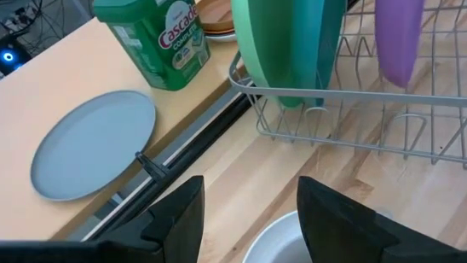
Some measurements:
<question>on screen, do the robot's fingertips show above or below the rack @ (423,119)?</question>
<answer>below</answer>
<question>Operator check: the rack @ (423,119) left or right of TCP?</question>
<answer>right</answer>
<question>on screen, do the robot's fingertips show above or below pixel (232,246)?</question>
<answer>above</answer>
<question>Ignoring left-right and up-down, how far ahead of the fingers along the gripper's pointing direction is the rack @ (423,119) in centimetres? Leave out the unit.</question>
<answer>26.7</answer>
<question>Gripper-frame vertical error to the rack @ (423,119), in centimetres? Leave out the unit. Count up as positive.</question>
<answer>-4.3</answer>
